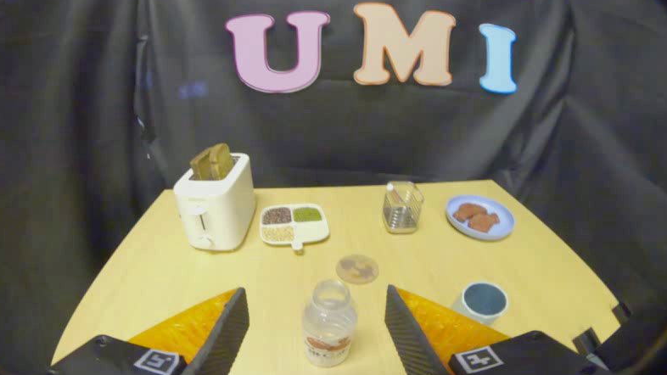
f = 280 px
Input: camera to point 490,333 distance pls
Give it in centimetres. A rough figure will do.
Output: 9
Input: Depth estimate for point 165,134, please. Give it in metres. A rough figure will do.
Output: 0.82
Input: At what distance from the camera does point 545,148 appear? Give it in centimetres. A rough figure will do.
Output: 98
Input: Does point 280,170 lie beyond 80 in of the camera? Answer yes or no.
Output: No
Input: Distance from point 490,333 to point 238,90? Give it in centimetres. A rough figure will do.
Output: 90
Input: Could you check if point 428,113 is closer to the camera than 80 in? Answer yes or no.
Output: Yes
